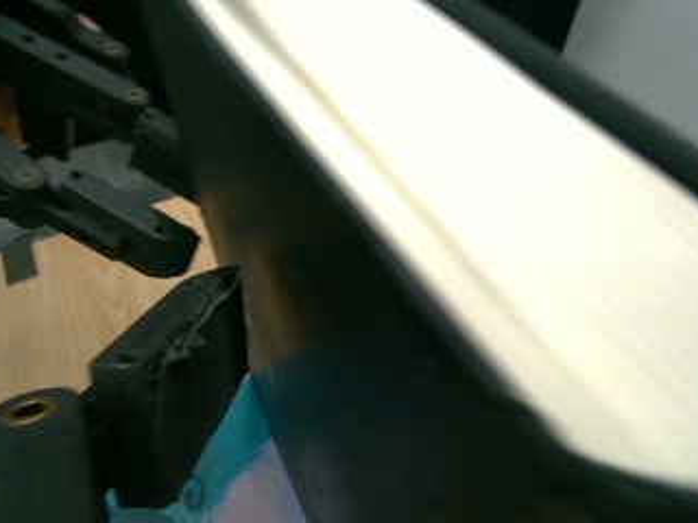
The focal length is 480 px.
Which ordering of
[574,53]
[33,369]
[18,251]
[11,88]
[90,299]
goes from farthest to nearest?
[574,53] → [18,251] → [90,299] → [33,369] → [11,88]

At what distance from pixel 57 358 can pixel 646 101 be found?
1.664 metres

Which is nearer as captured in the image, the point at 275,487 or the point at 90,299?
the point at 275,487

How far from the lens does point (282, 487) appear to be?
0.777ft

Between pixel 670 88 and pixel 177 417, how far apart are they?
1684 mm

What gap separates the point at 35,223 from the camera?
0.464 ft

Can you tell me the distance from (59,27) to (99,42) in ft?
0.040

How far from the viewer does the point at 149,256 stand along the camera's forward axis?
145 millimetres

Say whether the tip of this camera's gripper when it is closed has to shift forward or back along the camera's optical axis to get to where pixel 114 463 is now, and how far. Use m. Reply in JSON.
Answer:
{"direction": "back", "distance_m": 0.048}

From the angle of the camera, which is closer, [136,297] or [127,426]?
[127,426]

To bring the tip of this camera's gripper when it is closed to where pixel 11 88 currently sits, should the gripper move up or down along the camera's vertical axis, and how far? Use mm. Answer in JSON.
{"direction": "up", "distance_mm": 65}

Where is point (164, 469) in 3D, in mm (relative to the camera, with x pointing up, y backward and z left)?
(-28, -65, 25)

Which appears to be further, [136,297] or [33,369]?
[136,297]

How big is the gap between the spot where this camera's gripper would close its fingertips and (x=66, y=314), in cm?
31.6

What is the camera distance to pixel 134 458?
0.209 feet

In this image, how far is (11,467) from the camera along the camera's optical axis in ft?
0.172

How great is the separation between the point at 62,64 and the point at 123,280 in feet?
0.748

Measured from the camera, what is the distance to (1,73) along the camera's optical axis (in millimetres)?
163

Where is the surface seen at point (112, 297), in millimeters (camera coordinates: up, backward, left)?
(-26, -352, 169)

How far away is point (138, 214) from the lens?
14.2cm

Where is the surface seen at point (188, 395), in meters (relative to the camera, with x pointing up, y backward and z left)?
(-0.020, -0.072, 0.024)

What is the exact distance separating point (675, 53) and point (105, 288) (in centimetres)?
157.2

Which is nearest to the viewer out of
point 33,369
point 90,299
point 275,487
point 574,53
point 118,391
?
point 118,391

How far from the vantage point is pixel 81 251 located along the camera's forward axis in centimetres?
38.5

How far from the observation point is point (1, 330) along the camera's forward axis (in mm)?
336

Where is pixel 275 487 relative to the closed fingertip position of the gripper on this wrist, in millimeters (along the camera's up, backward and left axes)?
(-105, -125, 52)
